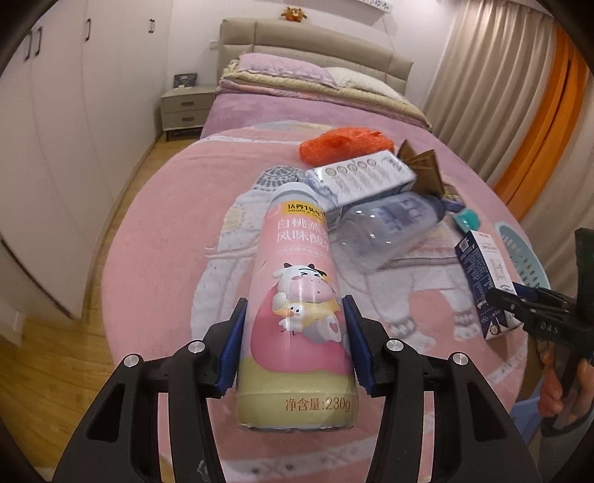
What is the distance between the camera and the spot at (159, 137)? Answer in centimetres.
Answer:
Approx. 163.4 cm.
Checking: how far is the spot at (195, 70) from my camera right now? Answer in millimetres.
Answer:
Approx. 1492 mm.
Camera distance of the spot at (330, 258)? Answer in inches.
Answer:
Approx. 5.0 in.
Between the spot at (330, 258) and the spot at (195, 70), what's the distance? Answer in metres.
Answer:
Approx. 2.342 m.
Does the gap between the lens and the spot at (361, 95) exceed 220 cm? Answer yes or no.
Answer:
No.
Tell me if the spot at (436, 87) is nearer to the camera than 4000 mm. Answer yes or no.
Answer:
Yes.
